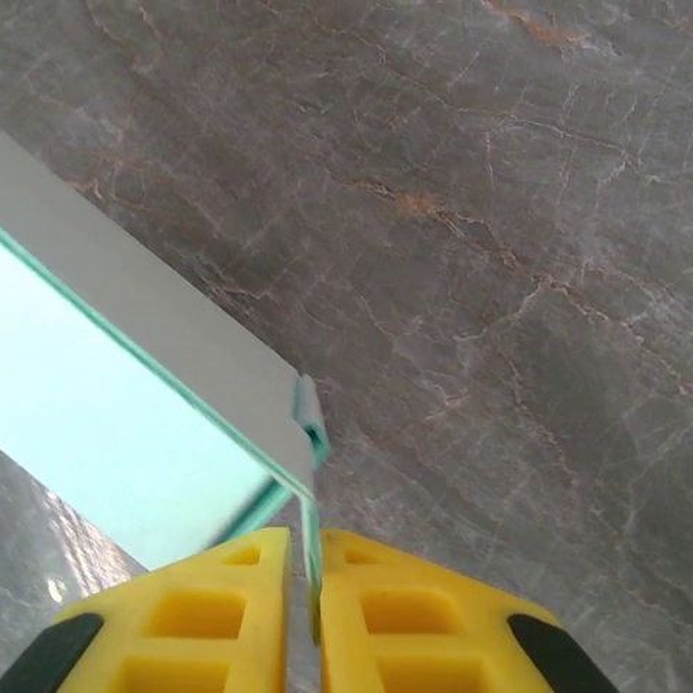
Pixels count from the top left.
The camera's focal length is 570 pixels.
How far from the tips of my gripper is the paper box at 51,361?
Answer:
56 millimetres
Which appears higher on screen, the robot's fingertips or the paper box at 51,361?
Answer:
the paper box at 51,361
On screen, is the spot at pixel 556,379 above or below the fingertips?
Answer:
above
